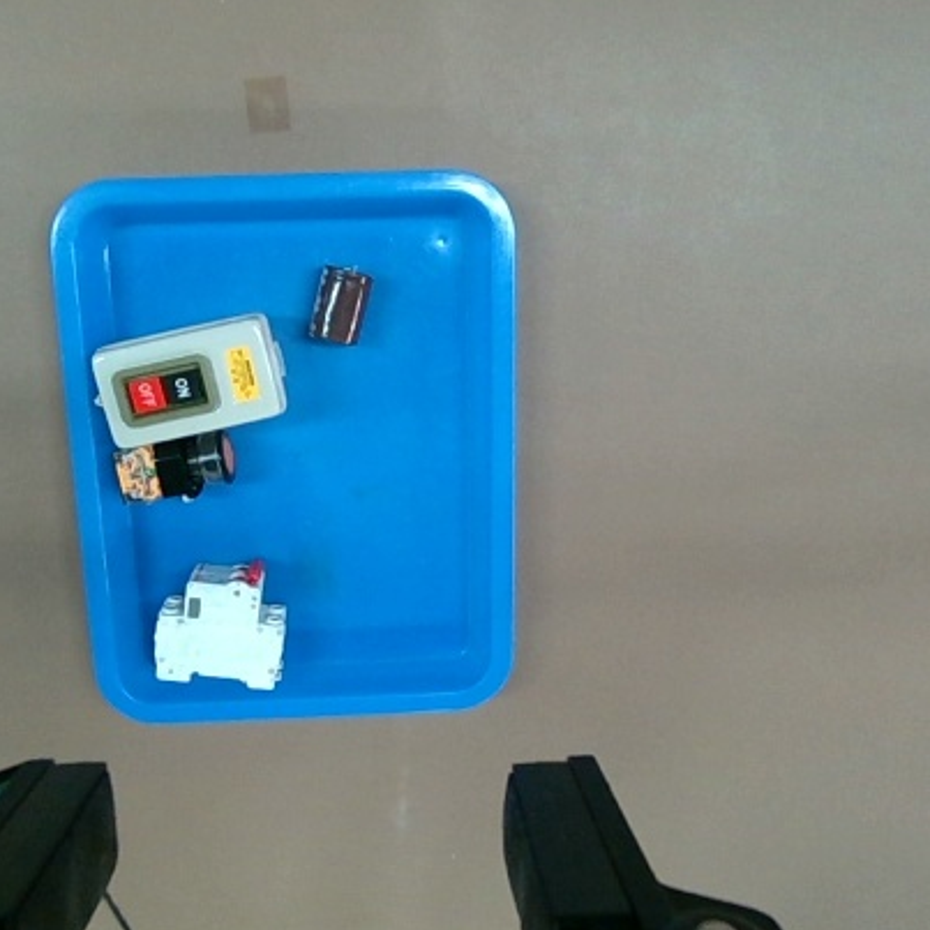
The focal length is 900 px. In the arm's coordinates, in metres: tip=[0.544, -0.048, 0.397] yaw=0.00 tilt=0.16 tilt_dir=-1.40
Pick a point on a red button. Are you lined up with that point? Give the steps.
Red button: pixel (148, 395)
Going straight down, the gripper lands at: (332, 411)
Gap right in the image ~ -0.101 m
Gap up in the image ~ 0.021 m
Image right, in the arm's axes = (cos(yaw), sin(yaw)) = (cos(0.00), sin(0.00)) = (1.000, 0.000)
Image up, in the arm's axes = (-sin(yaw), cos(yaw)) = (0.000, 1.000)
Move = gap right * image right + gap up * image up = -0.101 * (1.000, 0.000) + 0.021 * (0.000, 1.000) = (-0.101, 0.021) m
Goal = tip + move = (0.544, -0.048) + (-0.101, 0.021) = (0.443, -0.027) m
Distance to move = sqrt((-0.101)**2 + 0.021**2) = 0.103 m
Lined up (within 0.02 m)? 0.103 >= 0.02, so no
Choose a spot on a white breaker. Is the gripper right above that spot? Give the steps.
White breaker: pixel (225, 633)
Going straight down, the gripper lands at: (332, 411)
Gap right in the image ~ -0.069 m
Gap up in the image ~ -0.129 m
Image right, in the arm's axes = (cos(yaw), sin(yaw)) = (cos(0.00), sin(0.00)) = (1.000, 0.000)
Image up, in the arm's axes = (-sin(yaw), cos(yaw)) = (0.000, 1.000)
Move = gap right * image right + gap up * image up = -0.069 * (1.000, 0.000) + (-0.129) * (0.000, 1.000) = (-0.069, -0.129) m
Goal = tip + move = (0.544, -0.048) + (-0.069, -0.129) = (0.475, -0.177) m
Distance to move = sqrt((-0.069)**2 + (-0.129)**2) = 0.146 m
Lined up (within 0.02 m)? 0.146 >= 0.02, so no
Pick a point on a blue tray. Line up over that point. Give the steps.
Blue tray: pixel (418, 485)
Going straight down, the gripper lands at: (332, 411)
Gap right in the image ~ 0.053 m
Gap up in the image ~ -0.049 m
Image right, in the arm's axes = (cos(yaw), sin(yaw)) = (cos(0.00), sin(0.00)) = (1.000, 0.000)
Image up, in the arm's axes = (-sin(yaw), cos(yaw)) = (0.000, 1.000)
Move = gap right * image right + gap up * image up = 0.053 * (1.000, 0.000) + (-0.049) * (0.000, 1.000) = (0.053, -0.049) m
Goal = tip + move = (0.544, -0.048) + (0.053, -0.049) = (0.597, -0.097) m
Distance to move = sqrt(0.053**2 + (-0.049)**2) = 0.072 m
Already lined up (within 0.02 m)? 0.072 >= 0.02, so no
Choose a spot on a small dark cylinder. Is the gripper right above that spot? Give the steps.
Small dark cylinder: pixel (342, 305)
Going straight down, the gripper lands at: (332, 411)
Gap right in the image ~ 0.008 m
Gap up in the image ~ 0.066 m
Image right, in the arm's axes = (cos(yaw), sin(yaw)) = (cos(0.00), sin(0.00)) = (1.000, 0.000)
Image up, in the arm's axes = (-sin(yaw), cos(yaw)) = (0.000, 1.000)
Move = gap right * image right + gap up * image up = 0.008 * (1.000, 0.000) + 0.066 * (0.000, 1.000) = (0.008, 0.066) m
Goal = tip + move = (0.544, -0.048) + (0.008, 0.066) = (0.552, 0.018) m
Distance to move = sqrt(0.008**2 + 0.066**2) = 0.066 m
Lined up (within 0.02 m)? 0.066 >= 0.02, so no
